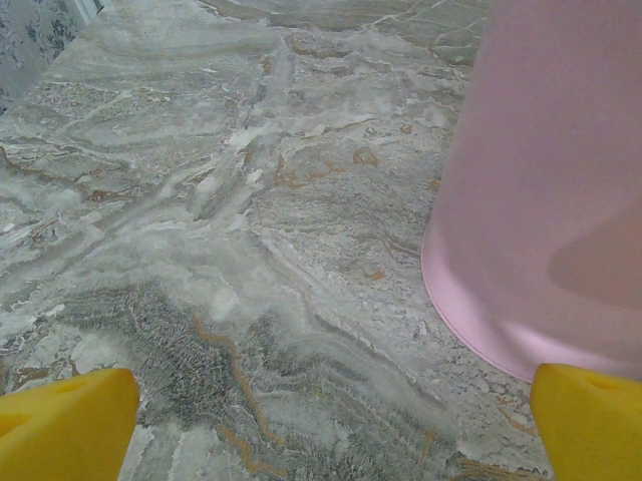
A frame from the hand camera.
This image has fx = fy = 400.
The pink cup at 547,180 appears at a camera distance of 8.8cm.
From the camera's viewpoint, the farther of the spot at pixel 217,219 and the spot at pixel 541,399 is the spot at pixel 217,219.
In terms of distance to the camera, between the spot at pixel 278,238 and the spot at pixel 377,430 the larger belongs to the spot at pixel 278,238.
